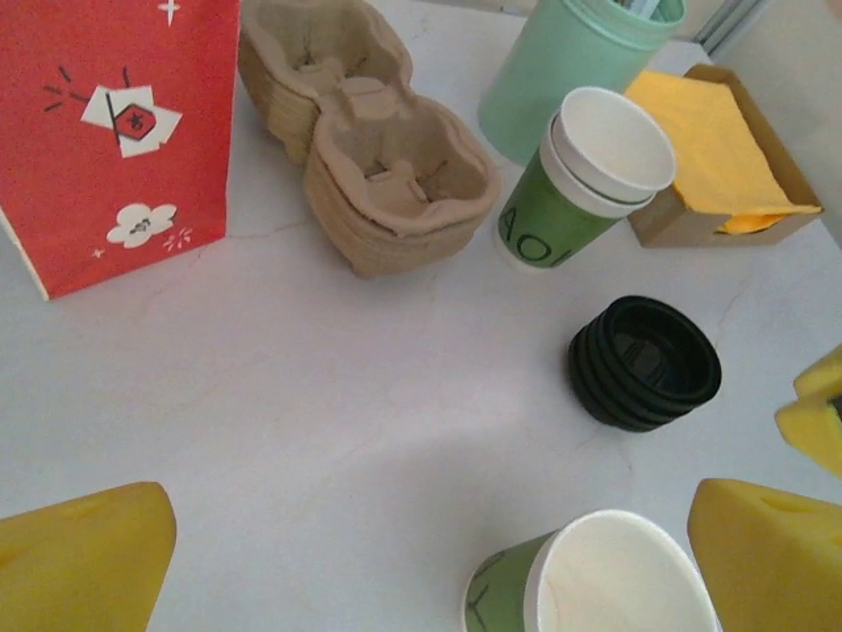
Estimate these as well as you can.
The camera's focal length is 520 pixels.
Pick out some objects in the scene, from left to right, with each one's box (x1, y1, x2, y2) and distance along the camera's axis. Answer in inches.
red paper bag: [0, 0, 238, 298], 8.4 in
cardboard cup carrier: [239, 0, 500, 276], 14.0 in
green paper cup: [463, 510, 717, 632], 10.3 in
mint green canister: [479, 0, 685, 166], 15.5 in
green paper cup: [496, 113, 654, 271], 14.2 in
yellow napkin: [626, 71, 821, 234], 20.9 in
brown cardboard box: [629, 65, 821, 248], 18.4 in

